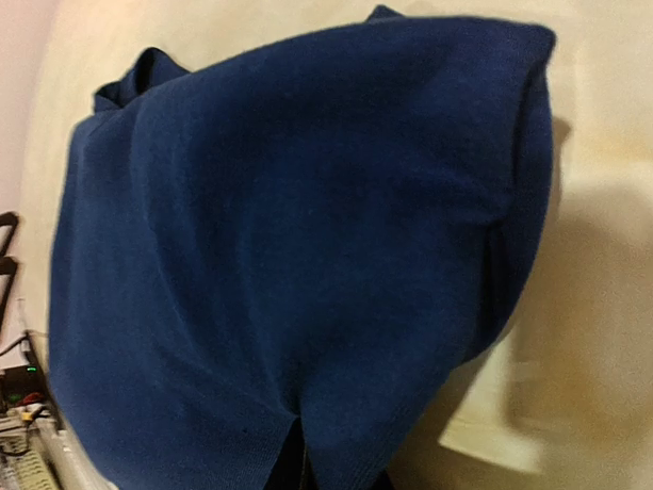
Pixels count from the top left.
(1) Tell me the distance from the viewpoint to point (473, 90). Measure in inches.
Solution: 2.6 in
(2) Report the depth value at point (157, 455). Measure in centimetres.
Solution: 13.5 cm
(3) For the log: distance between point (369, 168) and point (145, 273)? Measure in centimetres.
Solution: 10.0 cm
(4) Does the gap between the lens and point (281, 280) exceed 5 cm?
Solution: yep
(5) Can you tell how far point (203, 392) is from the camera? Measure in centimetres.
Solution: 11.6 cm
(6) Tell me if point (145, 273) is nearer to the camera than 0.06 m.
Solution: nope
